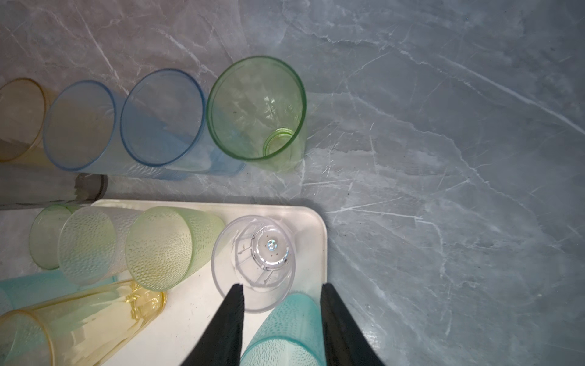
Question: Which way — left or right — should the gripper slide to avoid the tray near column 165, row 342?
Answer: Right.

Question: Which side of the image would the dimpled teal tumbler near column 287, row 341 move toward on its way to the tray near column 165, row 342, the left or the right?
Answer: Left.

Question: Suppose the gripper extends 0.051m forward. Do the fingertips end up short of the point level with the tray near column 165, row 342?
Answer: Yes.

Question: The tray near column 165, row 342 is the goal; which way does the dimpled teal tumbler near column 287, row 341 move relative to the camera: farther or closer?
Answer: Farther.

